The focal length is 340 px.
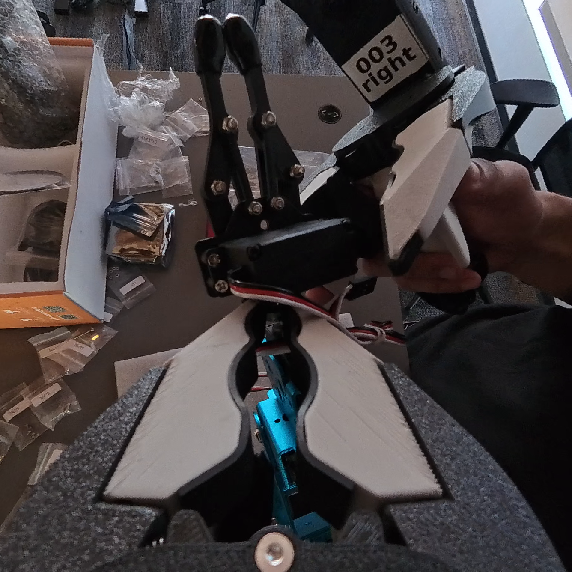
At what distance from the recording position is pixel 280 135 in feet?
0.490

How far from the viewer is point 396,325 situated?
42.7cm

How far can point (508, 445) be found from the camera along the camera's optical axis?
0.817 feet

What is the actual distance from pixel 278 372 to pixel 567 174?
61.04 inches

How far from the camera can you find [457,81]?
0.185 m

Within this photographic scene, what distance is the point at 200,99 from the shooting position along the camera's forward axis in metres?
0.544

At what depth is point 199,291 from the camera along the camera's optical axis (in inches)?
16.61

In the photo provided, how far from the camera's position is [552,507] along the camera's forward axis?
206mm

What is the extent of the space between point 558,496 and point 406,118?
0.812 feet

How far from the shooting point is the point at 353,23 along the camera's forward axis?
0.204 metres

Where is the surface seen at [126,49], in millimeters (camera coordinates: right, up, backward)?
(-862, 1239, -2037)

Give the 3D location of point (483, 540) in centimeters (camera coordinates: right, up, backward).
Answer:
(3.3, -4.2, -5.2)

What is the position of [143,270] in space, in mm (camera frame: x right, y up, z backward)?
(-176, 14, -428)

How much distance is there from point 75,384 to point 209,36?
36.8cm

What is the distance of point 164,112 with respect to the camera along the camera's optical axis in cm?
52.0
